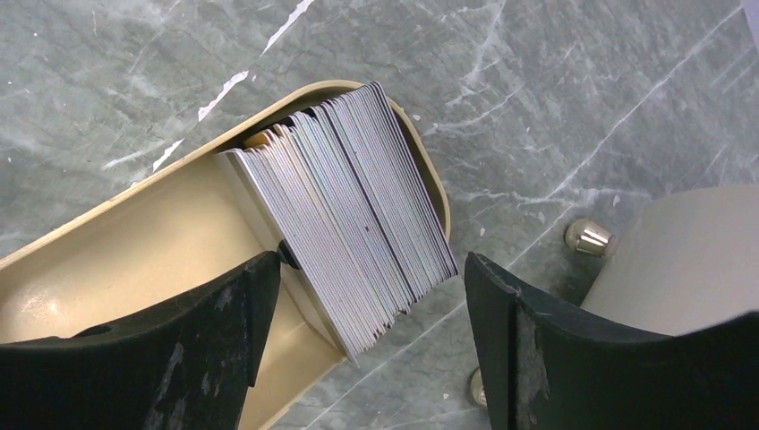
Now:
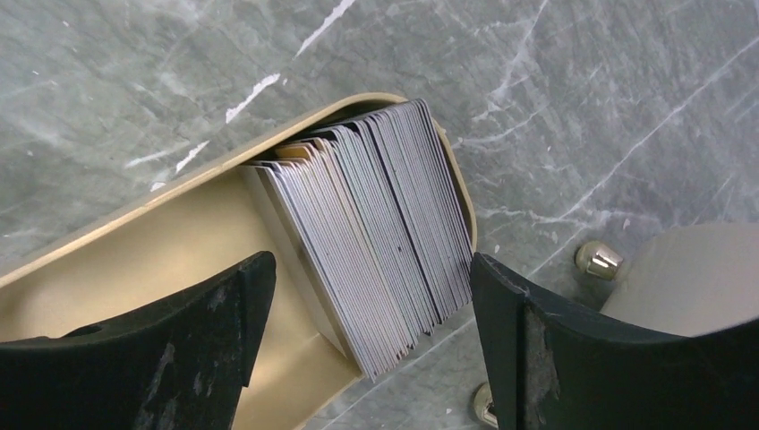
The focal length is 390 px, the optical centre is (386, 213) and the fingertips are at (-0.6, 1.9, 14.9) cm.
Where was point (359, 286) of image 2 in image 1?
[329, 265]
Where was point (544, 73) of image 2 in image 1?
[517, 55]
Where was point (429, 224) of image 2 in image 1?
[393, 202]
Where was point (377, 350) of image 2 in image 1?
[353, 330]
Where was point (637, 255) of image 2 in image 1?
[625, 230]
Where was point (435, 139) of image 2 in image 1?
[393, 119]
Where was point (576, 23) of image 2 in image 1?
[546, 4]
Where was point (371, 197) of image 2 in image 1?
[333, 178]
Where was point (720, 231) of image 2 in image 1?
[703, 199]
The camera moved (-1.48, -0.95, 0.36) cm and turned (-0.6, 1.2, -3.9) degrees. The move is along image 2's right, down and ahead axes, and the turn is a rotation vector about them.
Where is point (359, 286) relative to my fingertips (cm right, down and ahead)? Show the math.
Same point in image 1: (329, 265)
Lens distortion: small
Without the rotation = (329, 265) rotated by (0.6, -1.2, 3.9) degrees = (317, 257)
Shift in x = 317 - 359 = -42 px
Pixels from centre = 317 - 386 = -69 px
Depth = (focal length * move right - pixels from centre * move ahead) / shift = (390 * (-1.48) - (-69) * 0.36) / (-42) = (-577.2 - (-24.84)) / (-42) = -552.36 / (-42) = 13.2 cm
Right of the camera = (x - centre x) * depth / focal length = (359 - 386) * 13.2 / 390 = -0.9 cm
Down from the camera = (y - centre y) * depth / focal length = (286 - 213) * 13.2 / 390 = 2.5 cm
From the fingertips = (right, down, depth) - fingertips = (-0.9, 2.5, 13.2) - (-0.6, 1.9, 14.9) = (-0.3, 0.6, -1.7) cm
Between the fingers? maybe
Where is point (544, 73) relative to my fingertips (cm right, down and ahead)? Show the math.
Same point in image 1: (517, 55)
Lens distortion: small
Without the rotation = (517, 55) rotated by (0.6, -1.2, 3.9) degrees = (519, 60)
Shift in x = 519 - 544 = -25 px
Pixels from centre = 519 - 386 = 133 px
Depth = (focal length * move right - pixels from centre * move ahead) / shift = (390 * (-1.48) - 133 * 0.36) / (-25) = (-577.2 - 47.88) / (-25) = -625.08 / (-25) = 25.0 cm
Right of the camera = (x - centre x) * depth / focal length = (544 - 386) * 25.0 / 390 = 10.1 cm
Down from the camera = (y - centre y) * depth / focal length = (73 - 213) * 25.0 / 390 = -9.0 cm
From the fingertips = (right, down, depth) - fingertips = (10.1, -9.0, 25.0) - (-0.6, 1.9, 14.9) = (10.7, -10.9, 10.1) cm
Between the fingers? no
